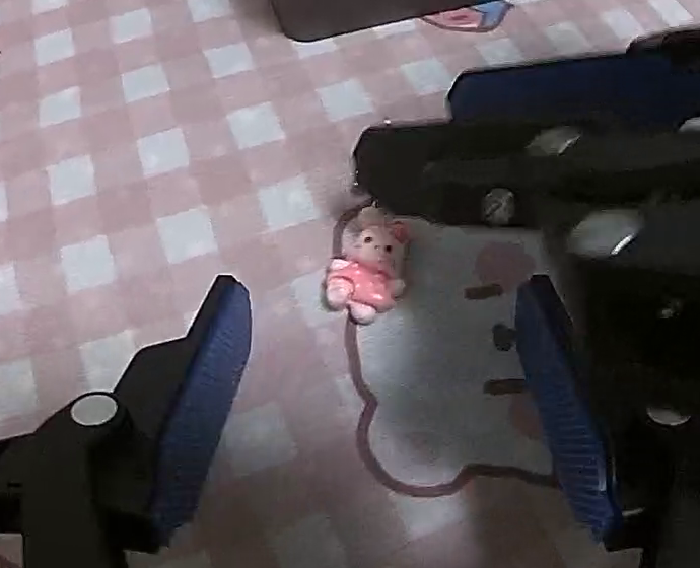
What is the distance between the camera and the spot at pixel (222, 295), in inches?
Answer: 4.4 inches from the camera.
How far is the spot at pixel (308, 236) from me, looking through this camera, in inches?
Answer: Roughly 5.4 inches from the viewpoint.
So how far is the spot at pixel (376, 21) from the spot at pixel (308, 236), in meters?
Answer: Somewhere around 0.069 meters.
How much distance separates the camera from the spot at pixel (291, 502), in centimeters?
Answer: 11.4 centimeters or so.
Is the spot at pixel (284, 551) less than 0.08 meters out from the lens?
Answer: No
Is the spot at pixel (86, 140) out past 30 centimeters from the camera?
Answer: No
